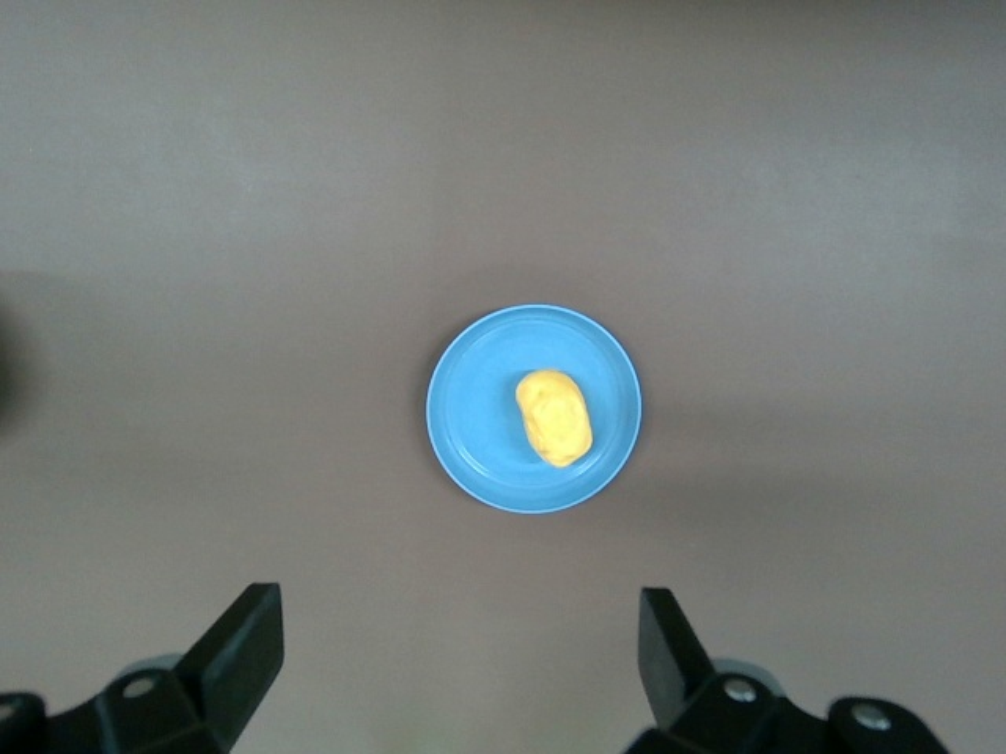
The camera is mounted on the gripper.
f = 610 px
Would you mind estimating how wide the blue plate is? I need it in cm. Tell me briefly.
Approximately 19.9 centimeters.

